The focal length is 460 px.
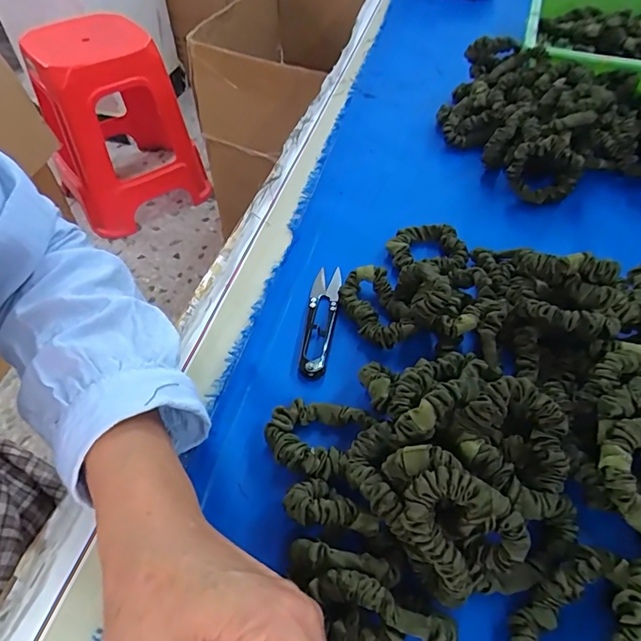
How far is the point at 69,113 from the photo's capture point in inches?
47.29

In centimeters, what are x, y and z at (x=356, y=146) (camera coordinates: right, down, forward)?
(4.0, -19.0, 50.6)

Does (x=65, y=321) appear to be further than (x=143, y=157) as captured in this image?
No

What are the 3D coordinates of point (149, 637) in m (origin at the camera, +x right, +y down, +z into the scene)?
(-0.059, 0.109, 0.160)

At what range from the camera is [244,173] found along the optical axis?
104.9 centimetres

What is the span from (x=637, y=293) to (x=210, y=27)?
0.955 m

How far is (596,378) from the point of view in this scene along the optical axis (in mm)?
264

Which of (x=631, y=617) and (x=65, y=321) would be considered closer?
(x=631, y=617)

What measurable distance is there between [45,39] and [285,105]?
0.733 metres

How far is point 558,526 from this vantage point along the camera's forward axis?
0.250 metres

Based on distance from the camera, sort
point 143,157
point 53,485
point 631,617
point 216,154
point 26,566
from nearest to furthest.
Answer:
1. point 631,617
2. point 26,566
3. point 53,485
4. point 216,154
5. point 143,157

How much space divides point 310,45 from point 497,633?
1253mm

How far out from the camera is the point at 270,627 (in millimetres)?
158

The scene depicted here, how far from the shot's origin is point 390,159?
502 millimetres

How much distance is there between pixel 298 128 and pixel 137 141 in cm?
138.8

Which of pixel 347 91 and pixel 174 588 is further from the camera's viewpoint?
pixel 347 91

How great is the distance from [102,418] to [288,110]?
2.624 ft

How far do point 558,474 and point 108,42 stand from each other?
142.9 centimetres

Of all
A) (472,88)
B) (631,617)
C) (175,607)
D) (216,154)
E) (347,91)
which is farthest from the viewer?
(216,154)

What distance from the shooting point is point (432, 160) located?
49.5cm

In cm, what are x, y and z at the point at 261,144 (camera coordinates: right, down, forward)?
(-12.5, -37.1, 97.6)

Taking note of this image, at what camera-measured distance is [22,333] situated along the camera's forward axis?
0.270 meters

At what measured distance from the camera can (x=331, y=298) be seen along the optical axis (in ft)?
1.182
